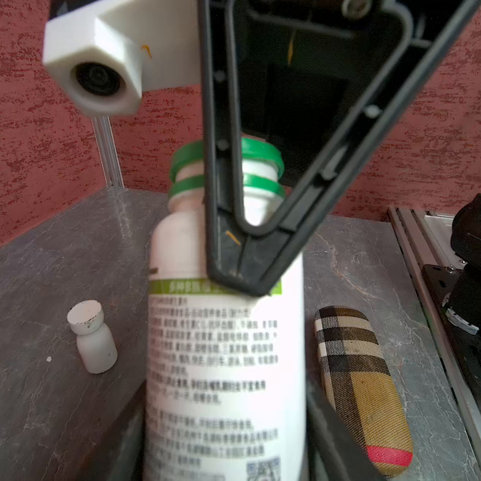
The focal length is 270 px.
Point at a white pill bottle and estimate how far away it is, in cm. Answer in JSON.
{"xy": [227, 364], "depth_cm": 6.7}
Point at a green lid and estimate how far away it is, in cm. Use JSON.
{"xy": [192, 151], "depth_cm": 8.1}
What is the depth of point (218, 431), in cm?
6.6
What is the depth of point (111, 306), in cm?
38.0
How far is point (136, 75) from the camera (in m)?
0.119
